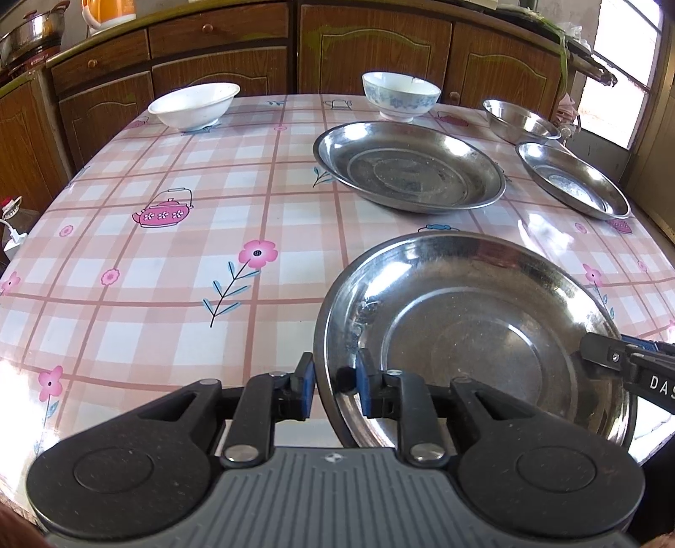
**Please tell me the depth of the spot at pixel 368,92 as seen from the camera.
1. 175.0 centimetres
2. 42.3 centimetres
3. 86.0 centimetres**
2

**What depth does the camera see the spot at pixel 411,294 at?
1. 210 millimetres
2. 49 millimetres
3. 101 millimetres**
1

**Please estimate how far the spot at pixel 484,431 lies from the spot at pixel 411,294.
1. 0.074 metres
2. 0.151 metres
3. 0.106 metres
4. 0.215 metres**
2

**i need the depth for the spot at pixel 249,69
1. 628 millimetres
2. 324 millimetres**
1

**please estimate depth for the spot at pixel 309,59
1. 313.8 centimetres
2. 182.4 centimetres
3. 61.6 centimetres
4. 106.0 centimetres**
3

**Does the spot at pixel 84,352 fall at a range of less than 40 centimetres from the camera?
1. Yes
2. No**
1

